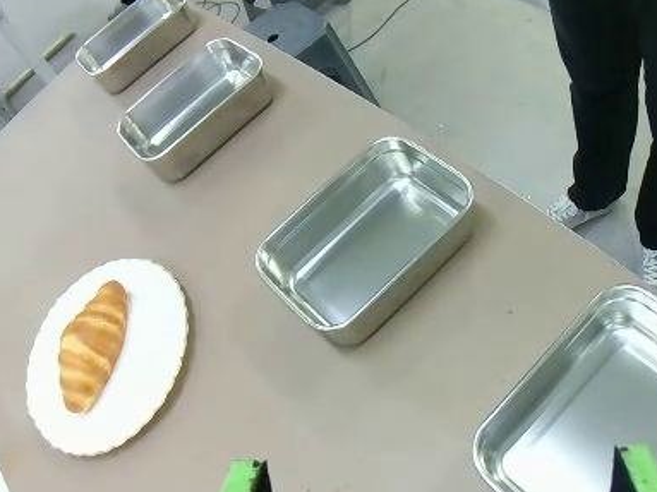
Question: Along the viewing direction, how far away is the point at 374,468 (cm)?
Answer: 47.1 cm

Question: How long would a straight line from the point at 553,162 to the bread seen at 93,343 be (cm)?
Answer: 139.9 cm

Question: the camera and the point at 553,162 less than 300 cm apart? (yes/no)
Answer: yes

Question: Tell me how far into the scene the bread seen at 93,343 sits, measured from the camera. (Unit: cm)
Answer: 59.7 cm

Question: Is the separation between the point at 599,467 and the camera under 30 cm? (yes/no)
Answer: no

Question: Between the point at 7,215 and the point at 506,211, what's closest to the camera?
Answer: the point at 506,211

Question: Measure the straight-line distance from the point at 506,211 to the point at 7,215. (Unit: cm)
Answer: 71.2 cm

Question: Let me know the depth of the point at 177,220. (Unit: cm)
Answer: 70.0 cm

